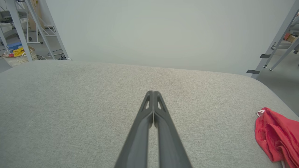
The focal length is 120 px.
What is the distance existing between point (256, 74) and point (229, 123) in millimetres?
573

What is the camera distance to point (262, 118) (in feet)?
0.819

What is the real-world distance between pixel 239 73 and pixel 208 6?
404 mm

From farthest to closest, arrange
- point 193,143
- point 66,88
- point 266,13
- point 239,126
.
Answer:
1. point 266,13
2. point 66,88
3. point 239,126
4. point 193,143

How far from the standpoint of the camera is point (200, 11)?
19.40 inches

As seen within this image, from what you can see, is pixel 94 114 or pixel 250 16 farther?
pixel 250 16

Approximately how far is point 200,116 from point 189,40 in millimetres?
437

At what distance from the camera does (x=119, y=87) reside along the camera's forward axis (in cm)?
34.0

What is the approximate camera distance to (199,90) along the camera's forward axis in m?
0.339

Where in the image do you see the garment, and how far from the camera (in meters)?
(275, 137), 0.204 meters

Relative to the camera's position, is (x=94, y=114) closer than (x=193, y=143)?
No

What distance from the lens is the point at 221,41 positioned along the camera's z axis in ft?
1.798

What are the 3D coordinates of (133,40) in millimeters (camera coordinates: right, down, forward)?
(-86, -238, 633)

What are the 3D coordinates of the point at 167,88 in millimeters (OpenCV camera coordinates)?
(54, 15, 340)

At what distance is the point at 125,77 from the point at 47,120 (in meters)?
0.228

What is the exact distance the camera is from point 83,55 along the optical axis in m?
0.772

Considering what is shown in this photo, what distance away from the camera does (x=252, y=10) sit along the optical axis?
0.451m

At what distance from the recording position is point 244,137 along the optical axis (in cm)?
22.4
